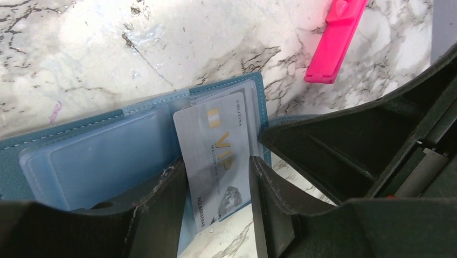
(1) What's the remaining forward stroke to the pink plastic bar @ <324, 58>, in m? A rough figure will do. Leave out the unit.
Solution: 0.09
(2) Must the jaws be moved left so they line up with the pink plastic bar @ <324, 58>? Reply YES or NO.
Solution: NO
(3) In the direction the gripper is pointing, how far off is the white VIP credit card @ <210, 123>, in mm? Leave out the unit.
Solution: 17
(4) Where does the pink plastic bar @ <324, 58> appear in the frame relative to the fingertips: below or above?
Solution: above
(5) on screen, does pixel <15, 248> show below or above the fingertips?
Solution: below
